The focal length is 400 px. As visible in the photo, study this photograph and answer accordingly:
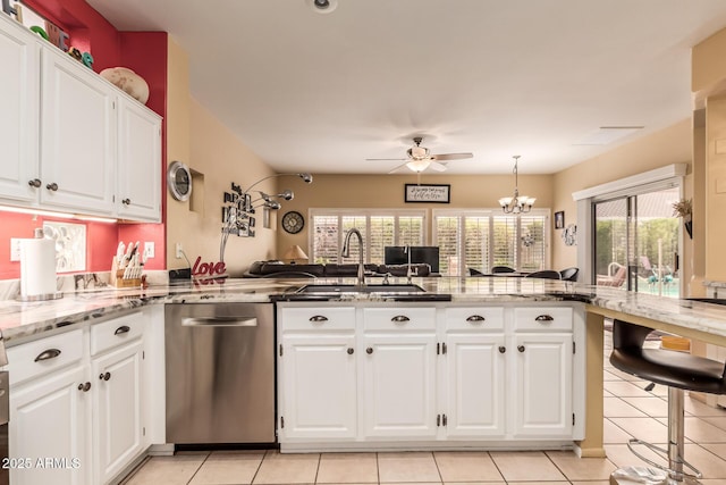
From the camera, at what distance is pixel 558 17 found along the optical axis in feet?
8.77

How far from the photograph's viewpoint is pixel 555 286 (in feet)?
8.59

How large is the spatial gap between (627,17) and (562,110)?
6.21ft

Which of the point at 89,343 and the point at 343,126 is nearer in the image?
the point at 89,343

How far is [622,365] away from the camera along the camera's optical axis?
5.76 feet

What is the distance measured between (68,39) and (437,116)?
3.51m

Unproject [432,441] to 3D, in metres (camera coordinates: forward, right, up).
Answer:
(2.26, 0.39, -1.12)

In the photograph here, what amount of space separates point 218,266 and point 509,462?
3113 mm

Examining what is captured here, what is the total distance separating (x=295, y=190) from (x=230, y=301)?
21.1 feet

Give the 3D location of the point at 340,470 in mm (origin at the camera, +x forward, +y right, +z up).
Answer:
(2113, -116, -1200)

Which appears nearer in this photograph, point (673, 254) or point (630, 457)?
point (630, 457)

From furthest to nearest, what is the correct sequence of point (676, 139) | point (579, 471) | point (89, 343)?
point (676, 139)
point (579, 471)
point (89, 343)

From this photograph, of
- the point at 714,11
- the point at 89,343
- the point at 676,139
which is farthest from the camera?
the point at 676,139

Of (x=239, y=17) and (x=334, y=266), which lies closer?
(x=239, y=17)

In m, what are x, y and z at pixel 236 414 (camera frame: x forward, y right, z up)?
(2.22, -0.70, -0.95)

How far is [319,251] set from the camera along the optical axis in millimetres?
8438

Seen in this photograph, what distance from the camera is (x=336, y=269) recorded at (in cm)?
511

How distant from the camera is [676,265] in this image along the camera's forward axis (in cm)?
500

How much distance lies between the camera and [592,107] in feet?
14.4

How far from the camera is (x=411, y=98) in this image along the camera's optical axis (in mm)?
4121

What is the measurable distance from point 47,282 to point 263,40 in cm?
214

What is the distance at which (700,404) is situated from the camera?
10.2 ft

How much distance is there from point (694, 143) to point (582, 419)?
271cm
